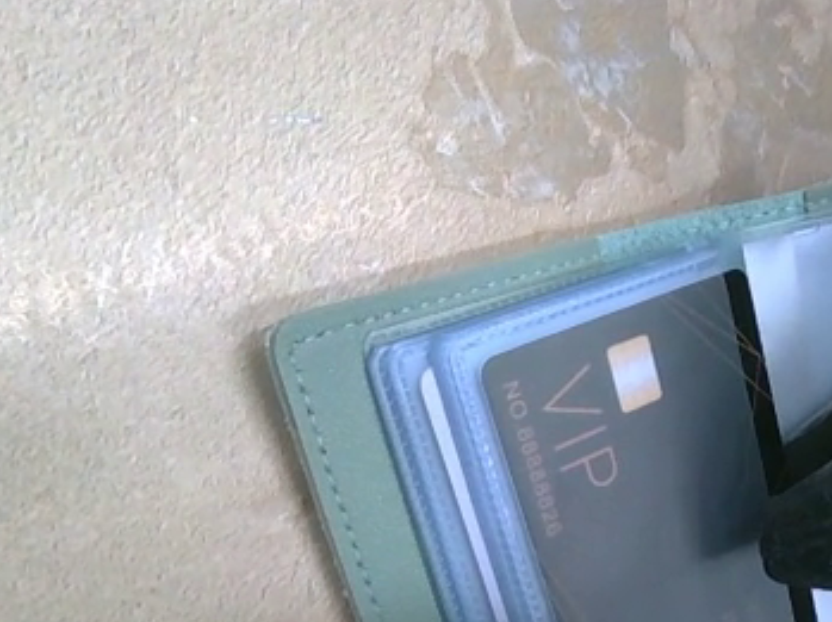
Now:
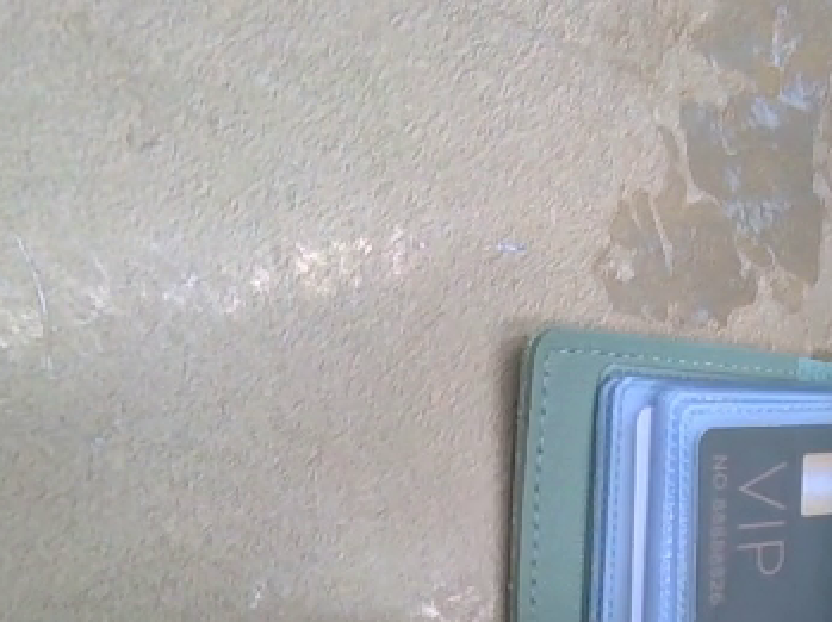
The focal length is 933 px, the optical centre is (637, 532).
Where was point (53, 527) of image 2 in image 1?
out of view
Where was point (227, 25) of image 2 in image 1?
out of view
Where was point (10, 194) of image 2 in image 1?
out of view
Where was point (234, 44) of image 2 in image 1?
out of view
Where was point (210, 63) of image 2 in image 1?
out of view
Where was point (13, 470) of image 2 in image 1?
out of view
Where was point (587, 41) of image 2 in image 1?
out of view
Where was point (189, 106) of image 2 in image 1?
out of view
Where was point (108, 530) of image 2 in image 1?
out of view
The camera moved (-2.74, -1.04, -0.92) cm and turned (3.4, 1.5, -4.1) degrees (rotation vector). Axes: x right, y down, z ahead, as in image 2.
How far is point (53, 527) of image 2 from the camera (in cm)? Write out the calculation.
In image 1: out of view, so can't triangulate
Estimated depth: about 10.6 cm
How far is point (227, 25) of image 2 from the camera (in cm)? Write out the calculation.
In image 1: out of view, so can't triangulate
Estimated depth: about 11.4 cm
